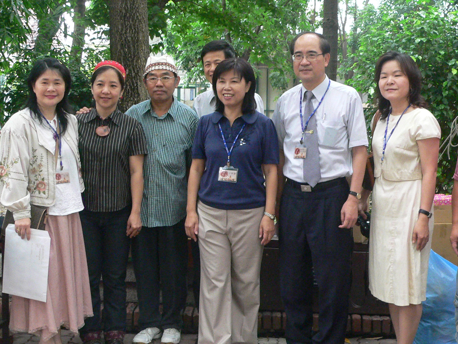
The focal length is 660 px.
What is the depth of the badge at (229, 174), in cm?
334.0
